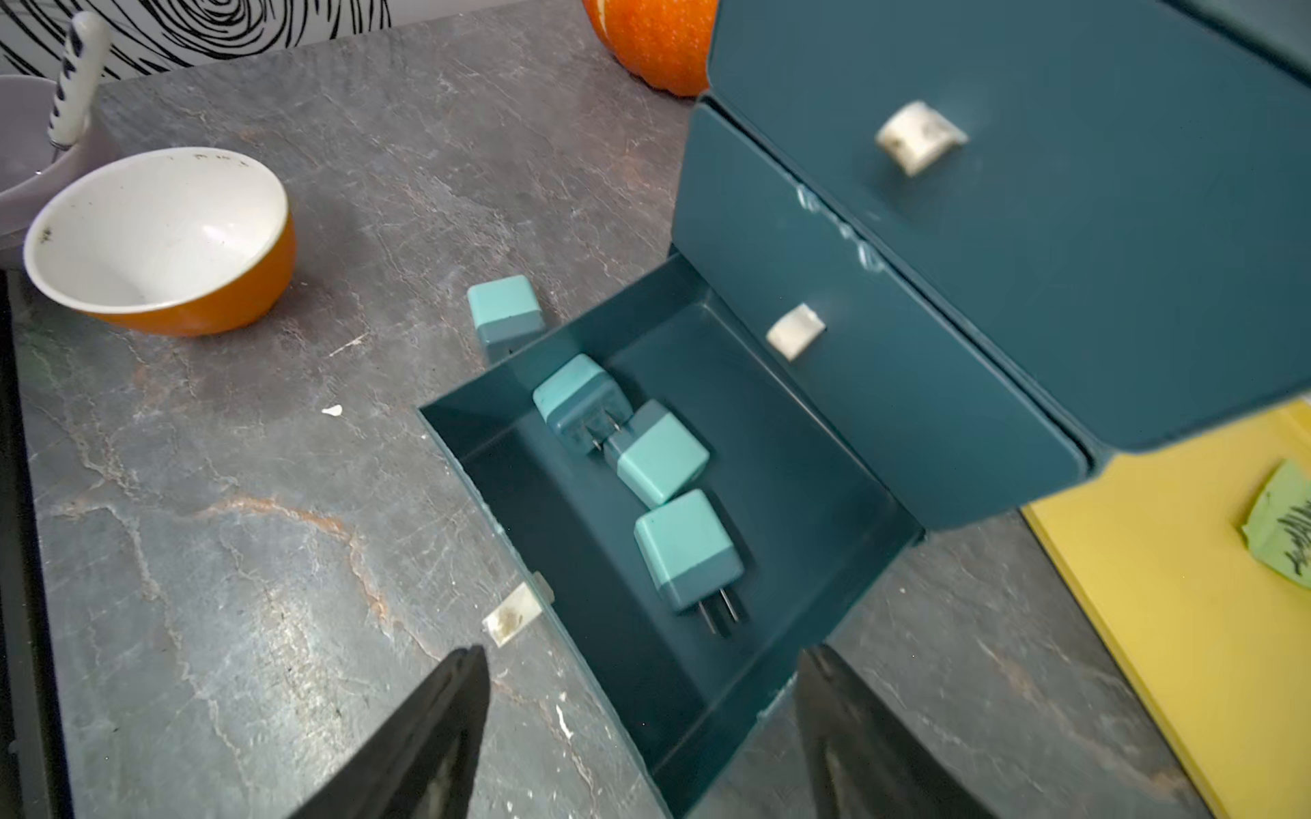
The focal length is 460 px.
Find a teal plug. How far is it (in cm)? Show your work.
Position in the image: (657, 456)
Opposite edges: (626, 424), (684, 487)
Size in pixels = √((684 − 626)² + (487 − 424)²) = 86 px
Real size ≈ 4.5 cm
Distance = focal length × real size / size in pixels = 460 × 4.5 / 86 = 24.1 cm
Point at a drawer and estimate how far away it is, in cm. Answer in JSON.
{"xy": [944, 428], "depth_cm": 16.1}
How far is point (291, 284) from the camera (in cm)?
30.5
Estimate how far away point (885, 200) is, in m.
0.146
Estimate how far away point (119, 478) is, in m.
0.240
